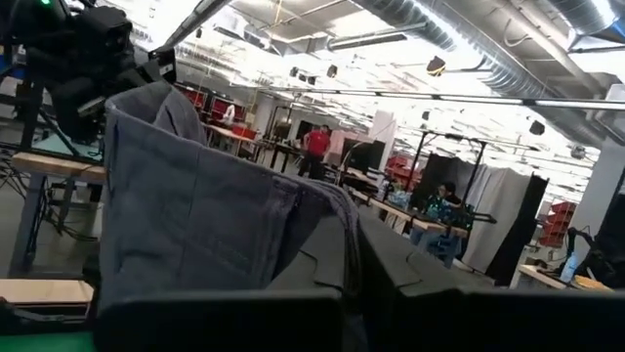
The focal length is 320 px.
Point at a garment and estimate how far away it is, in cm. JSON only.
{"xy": [317, 137], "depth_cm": 511.6}
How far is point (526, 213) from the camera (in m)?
4.148
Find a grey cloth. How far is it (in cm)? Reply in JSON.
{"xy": [211, 221], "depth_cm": 13.0}
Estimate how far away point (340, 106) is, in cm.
558.8
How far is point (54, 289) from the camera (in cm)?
67.6
